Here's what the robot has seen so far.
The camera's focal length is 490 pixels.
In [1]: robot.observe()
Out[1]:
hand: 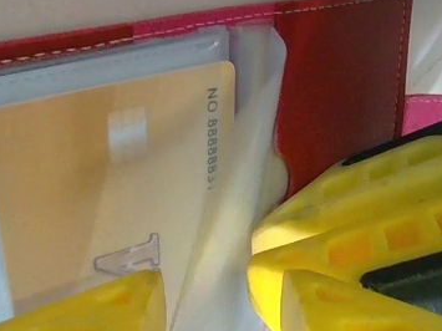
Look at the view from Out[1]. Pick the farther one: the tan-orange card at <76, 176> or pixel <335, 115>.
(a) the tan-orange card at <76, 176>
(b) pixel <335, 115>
(b) pixel <335, 115>
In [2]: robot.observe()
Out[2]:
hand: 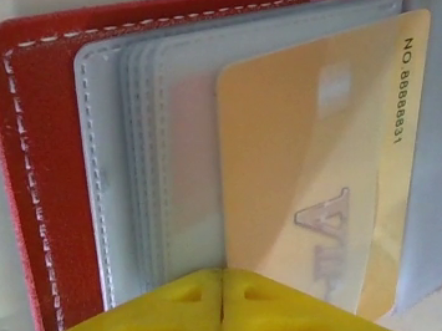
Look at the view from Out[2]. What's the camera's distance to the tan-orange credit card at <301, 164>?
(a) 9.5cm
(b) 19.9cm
(a) 9.5cm
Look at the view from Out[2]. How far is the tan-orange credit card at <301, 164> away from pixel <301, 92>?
1.5cm
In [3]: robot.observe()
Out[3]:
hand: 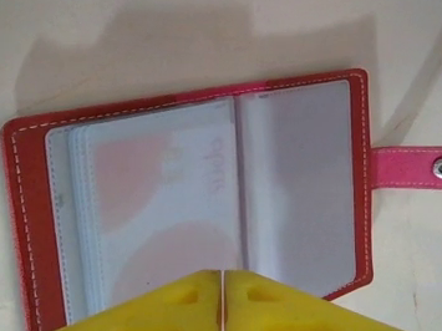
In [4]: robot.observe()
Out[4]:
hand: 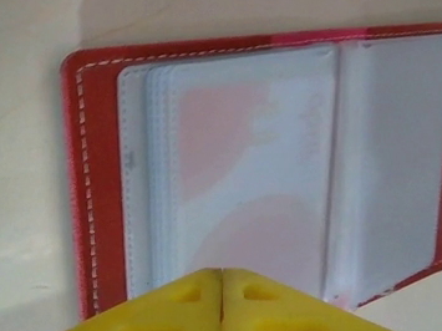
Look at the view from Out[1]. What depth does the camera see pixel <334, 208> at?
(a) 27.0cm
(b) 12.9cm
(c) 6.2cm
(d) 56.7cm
(b) 12.9cm
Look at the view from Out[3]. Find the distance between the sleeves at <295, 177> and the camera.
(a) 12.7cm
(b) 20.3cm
(b) 20.3cm
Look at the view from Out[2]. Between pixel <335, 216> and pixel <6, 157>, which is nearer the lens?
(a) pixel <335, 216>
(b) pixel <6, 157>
(b) pixel <6, 157>
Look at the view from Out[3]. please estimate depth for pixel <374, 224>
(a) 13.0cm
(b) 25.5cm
(b) 25.5cm
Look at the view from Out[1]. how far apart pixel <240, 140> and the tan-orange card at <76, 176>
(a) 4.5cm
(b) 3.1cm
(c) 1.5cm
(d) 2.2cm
(a) 4.5cm
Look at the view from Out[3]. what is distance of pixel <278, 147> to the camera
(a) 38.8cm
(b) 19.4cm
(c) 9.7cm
(b) 19.4cm
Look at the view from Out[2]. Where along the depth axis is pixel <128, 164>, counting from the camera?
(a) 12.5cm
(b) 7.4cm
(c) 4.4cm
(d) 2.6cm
(b) 7.4cm
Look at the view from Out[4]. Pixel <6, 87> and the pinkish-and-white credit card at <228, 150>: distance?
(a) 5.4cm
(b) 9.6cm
(a) 5.4cm
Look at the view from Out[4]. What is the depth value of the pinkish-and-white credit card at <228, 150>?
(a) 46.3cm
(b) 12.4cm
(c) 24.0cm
(b) 12.4cm
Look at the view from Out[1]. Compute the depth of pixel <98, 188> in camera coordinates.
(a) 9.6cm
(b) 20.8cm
(a) 9.6cm
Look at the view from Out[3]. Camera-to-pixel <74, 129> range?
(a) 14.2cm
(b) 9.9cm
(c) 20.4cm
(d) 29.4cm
(a) 14.2cm
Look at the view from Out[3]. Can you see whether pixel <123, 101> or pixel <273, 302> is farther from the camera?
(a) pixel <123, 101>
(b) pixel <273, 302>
(a) pixel <123, 101>
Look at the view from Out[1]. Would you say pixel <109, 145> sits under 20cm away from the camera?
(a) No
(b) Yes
(b) Yes
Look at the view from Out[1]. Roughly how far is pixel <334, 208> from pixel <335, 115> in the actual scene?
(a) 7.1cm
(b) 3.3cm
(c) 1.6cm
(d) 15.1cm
(b) 3.3cm
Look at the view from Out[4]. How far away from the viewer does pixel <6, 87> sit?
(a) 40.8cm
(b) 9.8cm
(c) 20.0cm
(b) 9.8cm
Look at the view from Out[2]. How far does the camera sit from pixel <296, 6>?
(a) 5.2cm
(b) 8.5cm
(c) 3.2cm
(b) 8.5cm
